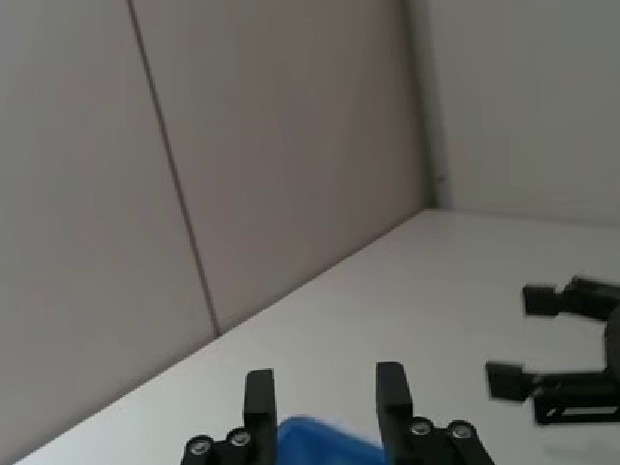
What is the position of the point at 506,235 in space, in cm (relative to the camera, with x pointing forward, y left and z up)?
(76.8, -25.4, -0.3)

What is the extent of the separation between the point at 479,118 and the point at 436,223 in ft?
0.532

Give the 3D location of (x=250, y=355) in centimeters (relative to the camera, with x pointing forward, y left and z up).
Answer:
(60.5, 6.1, -12.5)

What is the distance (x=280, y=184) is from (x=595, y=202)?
0.387 m

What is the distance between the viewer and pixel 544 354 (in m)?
0.533

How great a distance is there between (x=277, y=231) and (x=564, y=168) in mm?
365

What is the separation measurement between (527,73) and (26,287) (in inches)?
23.78

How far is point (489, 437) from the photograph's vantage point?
449 millimetres

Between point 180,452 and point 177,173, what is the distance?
0.266 metres

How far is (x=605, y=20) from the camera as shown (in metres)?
0.630

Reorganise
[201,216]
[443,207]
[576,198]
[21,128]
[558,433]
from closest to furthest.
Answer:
[558,433] < [21,128] < [201,216] < [576,198] < [443,207]

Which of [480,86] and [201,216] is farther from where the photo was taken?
[480,86]

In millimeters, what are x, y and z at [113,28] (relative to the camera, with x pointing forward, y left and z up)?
(528, 183, 190)

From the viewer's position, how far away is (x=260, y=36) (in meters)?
0.647

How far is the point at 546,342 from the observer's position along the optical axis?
549 mm

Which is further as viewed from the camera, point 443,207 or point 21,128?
point 443,207

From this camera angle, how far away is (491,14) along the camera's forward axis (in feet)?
2.327

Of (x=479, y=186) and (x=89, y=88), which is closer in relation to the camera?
(x=89, y=88)

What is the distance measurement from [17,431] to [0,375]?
0.055m

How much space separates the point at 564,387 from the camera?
0.279m

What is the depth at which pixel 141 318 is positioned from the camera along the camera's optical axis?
58.7 cm

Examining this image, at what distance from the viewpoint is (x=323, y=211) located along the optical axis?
75.6 centimetres

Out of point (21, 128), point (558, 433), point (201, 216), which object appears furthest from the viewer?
point (201, 216)
